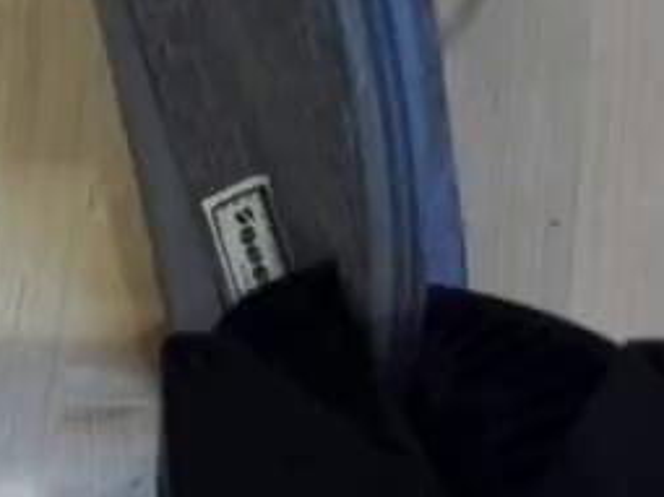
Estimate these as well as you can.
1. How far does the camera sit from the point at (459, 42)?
It's 29.5 centimeters away.
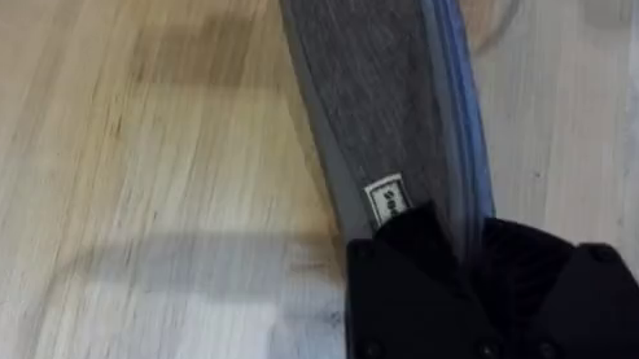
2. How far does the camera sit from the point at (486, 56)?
It's 28.1 centimeters away.
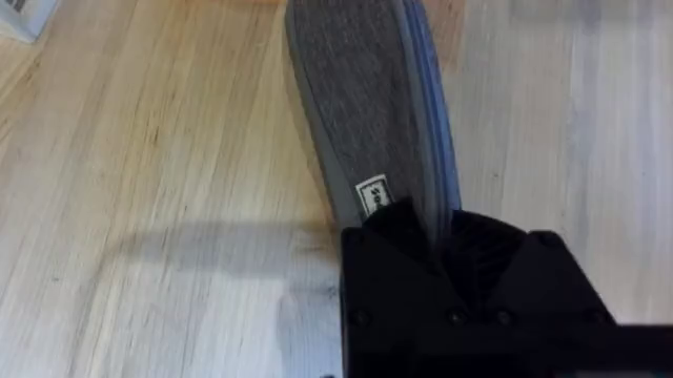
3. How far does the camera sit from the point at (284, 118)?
It's 25.9 centimeters away.
